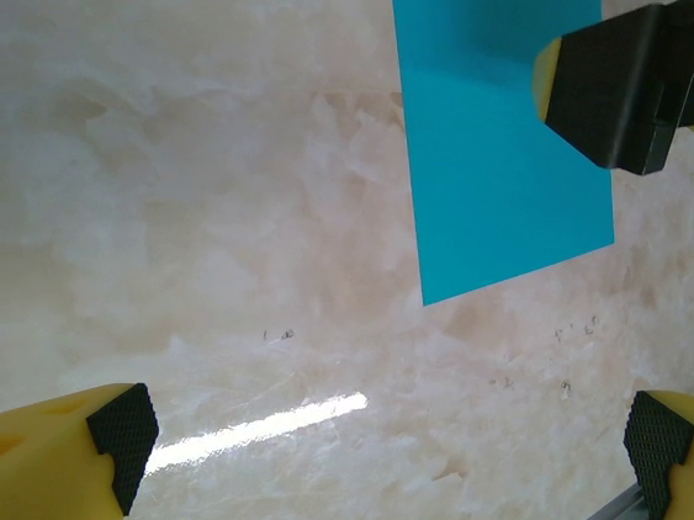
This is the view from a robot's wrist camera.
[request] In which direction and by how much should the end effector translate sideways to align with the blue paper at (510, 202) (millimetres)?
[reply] right 71mm
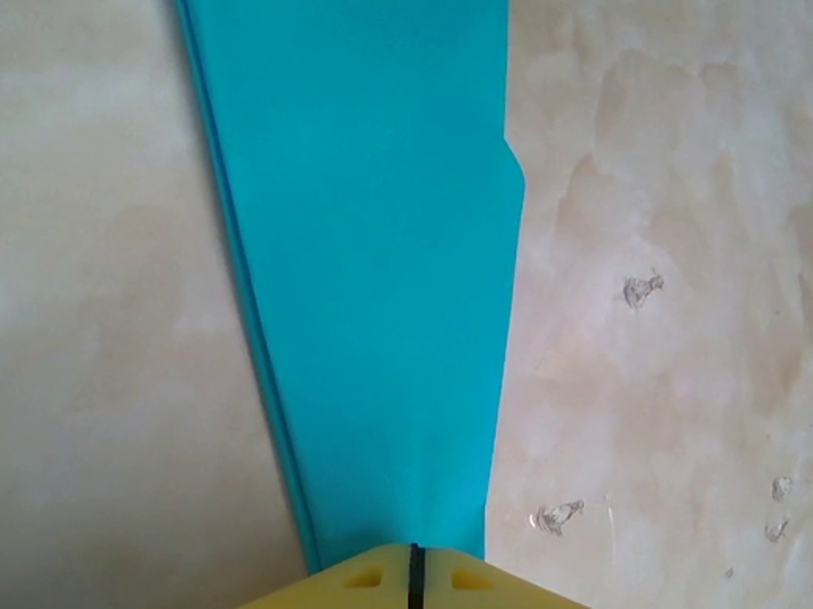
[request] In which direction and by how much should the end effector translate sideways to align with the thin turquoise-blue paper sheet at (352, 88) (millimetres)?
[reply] left 10mm
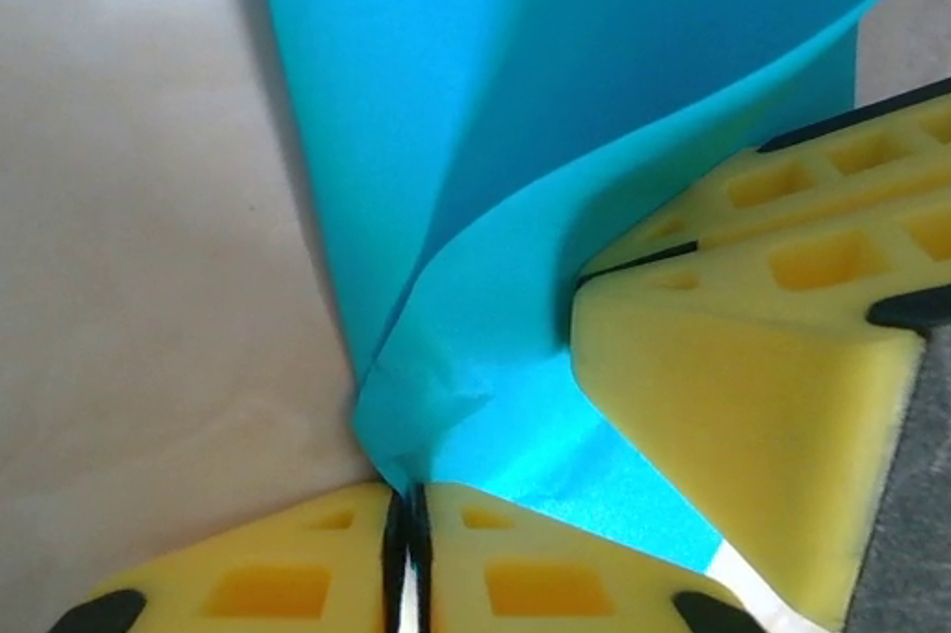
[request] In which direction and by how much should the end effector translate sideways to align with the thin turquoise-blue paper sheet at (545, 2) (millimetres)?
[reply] right 15mm
